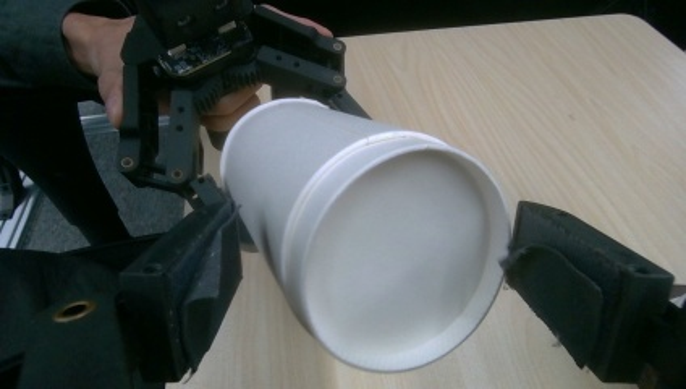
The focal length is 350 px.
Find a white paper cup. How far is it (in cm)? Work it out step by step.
Pixel: (374, 214)
Edges: (276, 273), (474, 161)
Size in the image = sqrt((474 - 276)^2 + (273 - 161)^2) = 227 px
Real size ≈ 5.1 cm
Depth = focal length * real size / size in the image = 350 * 5.1 / 227 = 7.9 cm
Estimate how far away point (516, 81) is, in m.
0.390
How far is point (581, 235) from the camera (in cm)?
7.5
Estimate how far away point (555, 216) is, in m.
0.083
